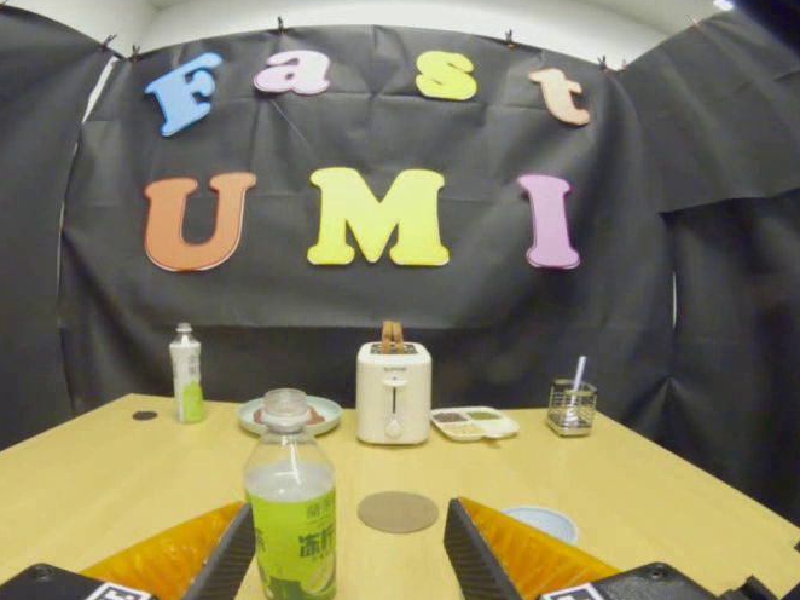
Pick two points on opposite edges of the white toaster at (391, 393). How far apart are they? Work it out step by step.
True size ≈ 12.1 cm
Opposite edges: (357, 393), (430, 393)
Size in pixels = 430 - 357 = 73 px
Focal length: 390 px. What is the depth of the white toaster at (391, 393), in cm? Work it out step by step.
Distance from the camera = focal length * true size / size in pixels = 390 * 12.1 / 73 = 64.6 cm
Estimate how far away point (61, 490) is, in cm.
35.6
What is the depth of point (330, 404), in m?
0.782
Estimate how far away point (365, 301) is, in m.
0.907
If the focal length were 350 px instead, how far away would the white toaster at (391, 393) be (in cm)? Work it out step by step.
Distance from the camera = focal length * true size / size in pixels = 350 * 12.1 / 73 = 58.0 cm
